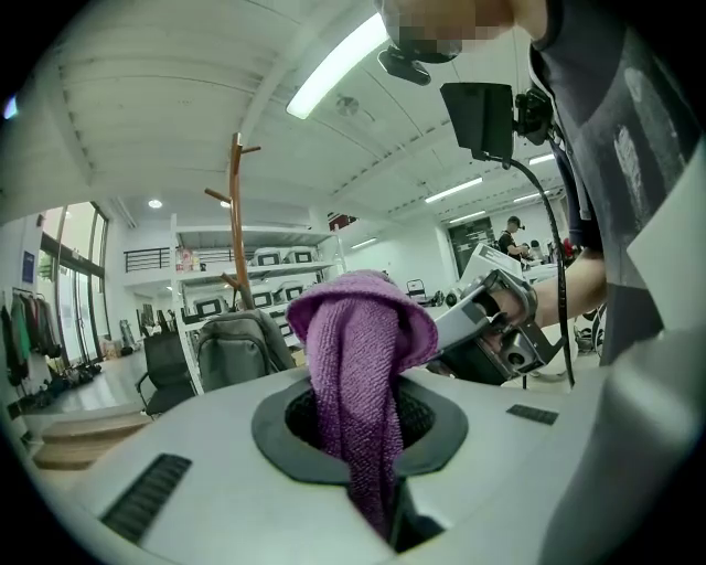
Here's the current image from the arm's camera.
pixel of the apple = no apple in view
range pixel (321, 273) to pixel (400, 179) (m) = 2.39
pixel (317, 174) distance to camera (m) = 2.42
